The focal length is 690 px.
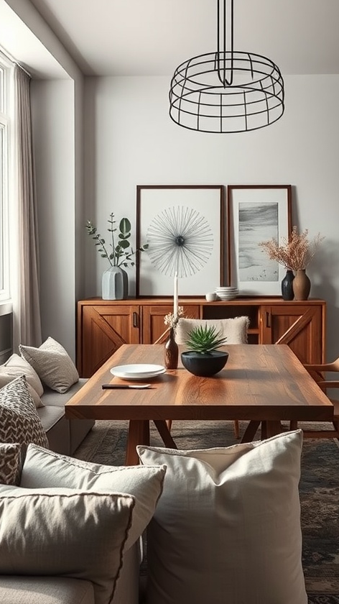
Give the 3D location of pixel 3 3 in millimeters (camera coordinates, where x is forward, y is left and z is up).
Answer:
(4146, 987, 1766)

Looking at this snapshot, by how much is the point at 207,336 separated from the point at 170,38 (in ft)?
9.69

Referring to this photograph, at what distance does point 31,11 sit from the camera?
465 cm

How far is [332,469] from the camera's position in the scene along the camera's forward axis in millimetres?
3903

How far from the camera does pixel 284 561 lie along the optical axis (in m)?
2.08

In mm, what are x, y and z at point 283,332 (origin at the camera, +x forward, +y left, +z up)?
(5936, -978, -263)

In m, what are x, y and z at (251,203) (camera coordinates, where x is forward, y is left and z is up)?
(6.39, -0.75, 0.91)

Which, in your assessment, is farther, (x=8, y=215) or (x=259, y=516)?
(x=8, y=215)

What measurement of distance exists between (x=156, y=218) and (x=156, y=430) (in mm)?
2226

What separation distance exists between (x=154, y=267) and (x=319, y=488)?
3.26 metres

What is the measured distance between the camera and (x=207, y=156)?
637 cm

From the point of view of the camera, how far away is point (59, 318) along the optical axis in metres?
6.03

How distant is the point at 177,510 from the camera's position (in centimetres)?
204

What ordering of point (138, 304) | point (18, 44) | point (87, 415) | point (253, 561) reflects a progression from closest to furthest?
point (253, 561) < point (87, 415) < point (18, 44) < point (138, 304)

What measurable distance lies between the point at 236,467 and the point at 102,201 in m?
4.61

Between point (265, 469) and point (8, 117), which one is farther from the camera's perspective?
point (8, 117)

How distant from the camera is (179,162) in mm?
6385

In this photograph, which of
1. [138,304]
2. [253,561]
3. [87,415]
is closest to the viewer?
[253,561]

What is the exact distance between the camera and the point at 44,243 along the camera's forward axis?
19.7 ft

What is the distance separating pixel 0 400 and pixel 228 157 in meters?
4.26

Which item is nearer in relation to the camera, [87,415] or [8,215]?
[87,415]

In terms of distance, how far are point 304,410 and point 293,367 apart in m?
0.99

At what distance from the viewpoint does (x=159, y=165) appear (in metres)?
6.40
